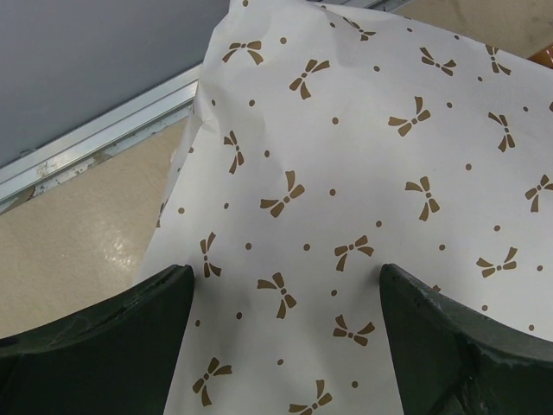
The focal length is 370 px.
<question>Estimate the real-world distance between point (147, 215) and point (282, 23). Measure in inches.</question>
<answer>From point (147, 215) to point (282, 23) it is 5.9 in.</answer>
<question>From the camera's point of view, is point (142, 246) or point (249, 170) farther away?</question>
<answer>Between point (249, 170) and point (142, 246), the one lying at greater depth is point (142, 246).</answer>
<question>i need the depth for point (54, 266)
Measure in inches.</question>
<answer>From the viewpoint of this photo, point (54, 266) is 9.7 in away.</answer>
<question>Looking at this photo, would you say point (446, 220) is nearer to the camera than point (147, 215)?</question>
<answer>Yes</answer>
<question>Depth to point (345, 302), please. Measure in inches.</question>
<answer>The z-distance from the camera to point (345, 302) is 5.6 in.</answer>
<question>Depth of point (282, 23) from the viewer, in inches?</question>
<answer>The estimated depth of point (282, 23) from the camera is 6.0 in.</answer>
